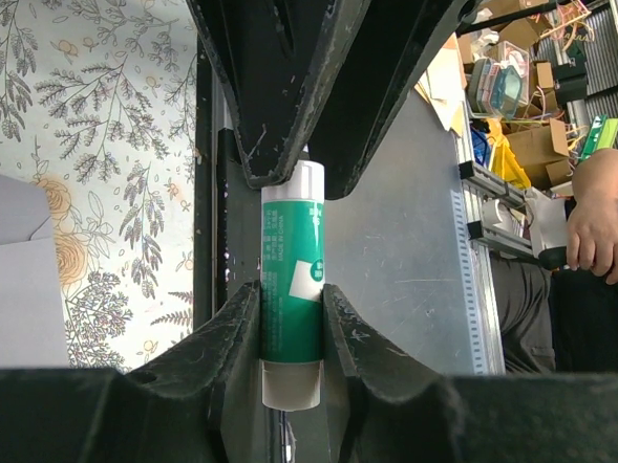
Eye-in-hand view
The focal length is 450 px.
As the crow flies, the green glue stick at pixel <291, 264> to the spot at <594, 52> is four hundred thirty-three centimetres.
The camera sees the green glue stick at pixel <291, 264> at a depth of thirteen centimetres.
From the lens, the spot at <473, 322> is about seventy-three centimetres away.
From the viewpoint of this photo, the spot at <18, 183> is twenty-nine centimetres away.
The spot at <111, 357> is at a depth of thirty-one centimetres.
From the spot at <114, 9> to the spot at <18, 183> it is eighteen centimetres.
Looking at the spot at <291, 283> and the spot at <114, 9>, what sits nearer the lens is the spot at <291, 283>.
